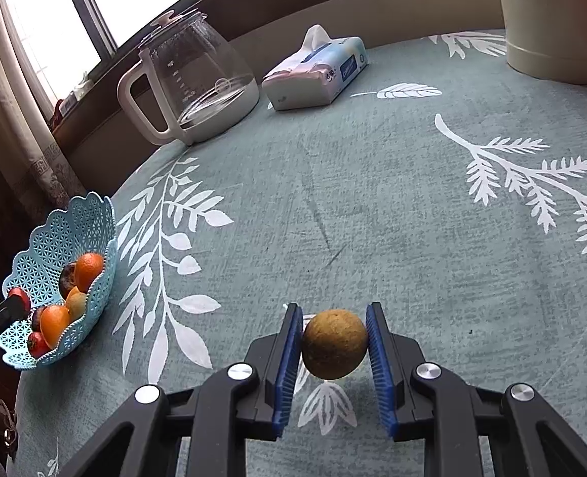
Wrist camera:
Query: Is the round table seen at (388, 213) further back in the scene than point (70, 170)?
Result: no
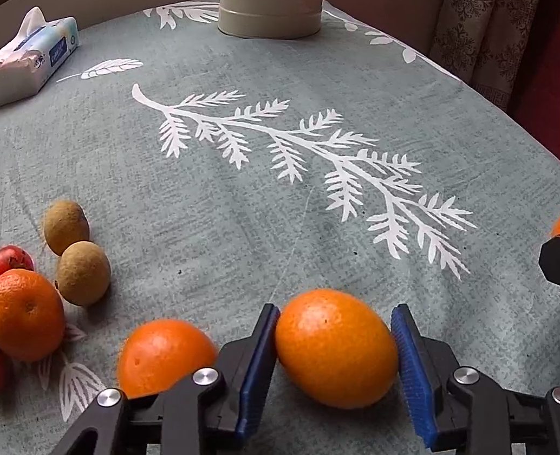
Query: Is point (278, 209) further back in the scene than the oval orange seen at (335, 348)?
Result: yes
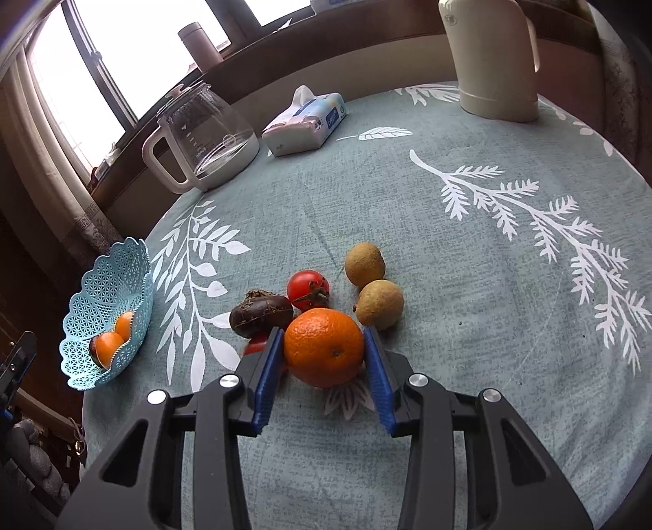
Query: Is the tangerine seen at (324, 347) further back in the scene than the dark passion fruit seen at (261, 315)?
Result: no
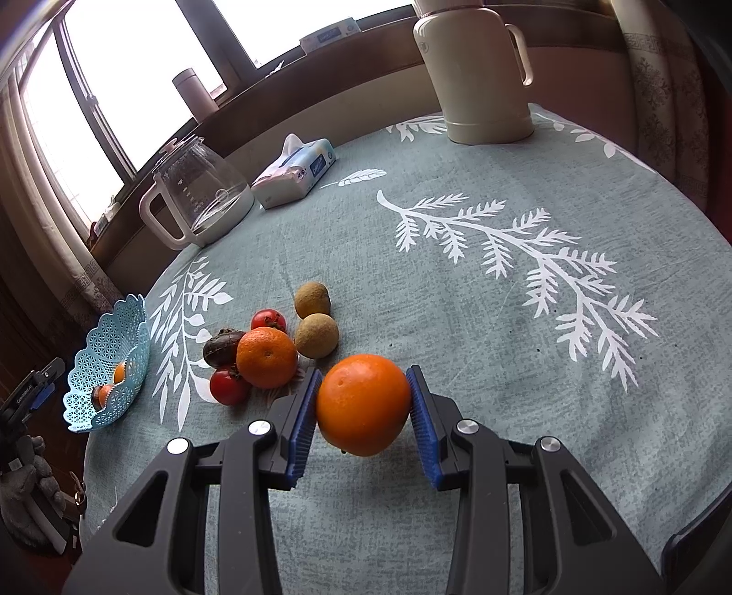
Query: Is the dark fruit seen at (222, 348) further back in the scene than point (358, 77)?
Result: no
